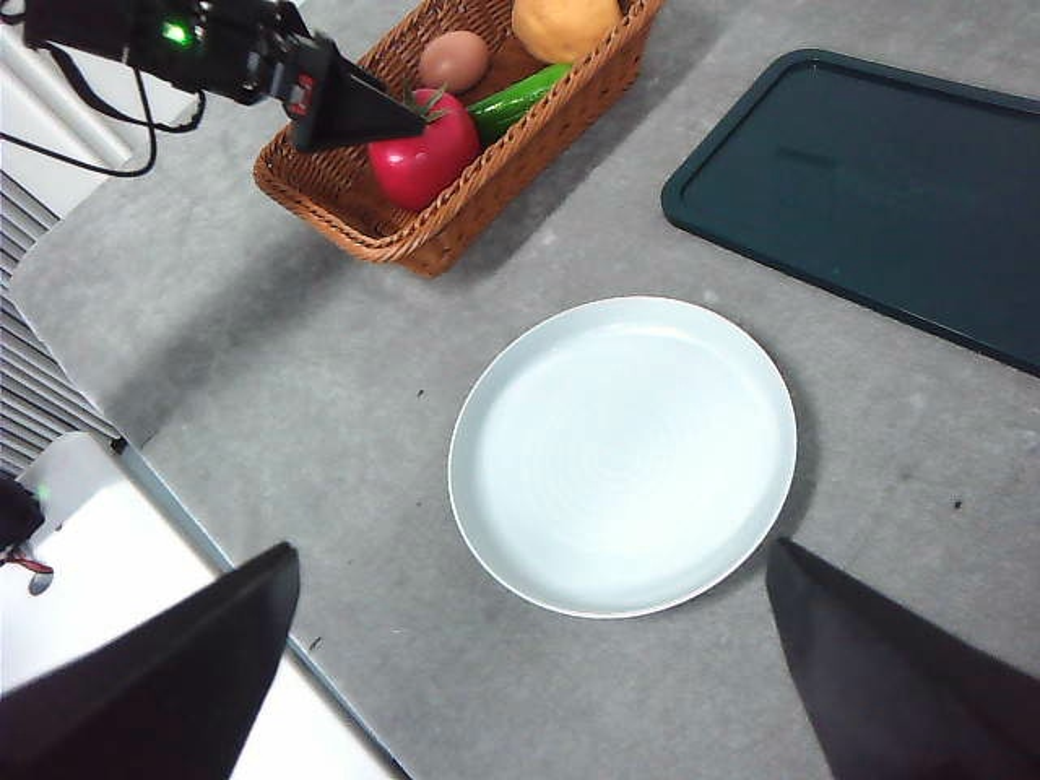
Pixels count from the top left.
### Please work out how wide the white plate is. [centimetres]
18.6

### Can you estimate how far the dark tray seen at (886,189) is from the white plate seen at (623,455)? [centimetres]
21.9

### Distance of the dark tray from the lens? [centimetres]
42.6

